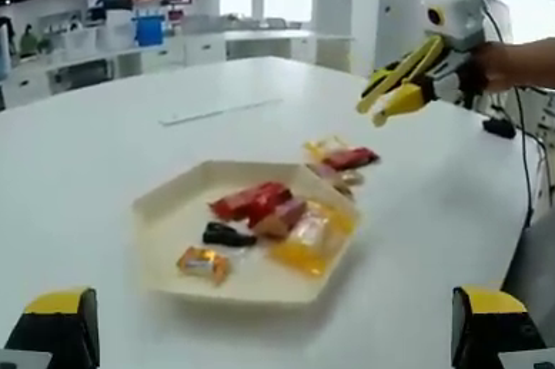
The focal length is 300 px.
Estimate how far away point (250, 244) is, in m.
0.267
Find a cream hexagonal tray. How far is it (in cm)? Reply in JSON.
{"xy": [171, 214], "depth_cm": 30.4}
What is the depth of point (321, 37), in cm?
345.4
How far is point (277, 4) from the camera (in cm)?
568.8
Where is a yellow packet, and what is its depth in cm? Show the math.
Location: (314, 242)
Opposite edges: (296, 226), (337, 254)
Apparent size = √((337 - 296)² + (254 - 226)²) = 50 px
Physical size ≈ 4.4 cm
Distance from the camera = focal length × physical size / apparent size = 300 × 4.4 / 50 = 26.4 cm
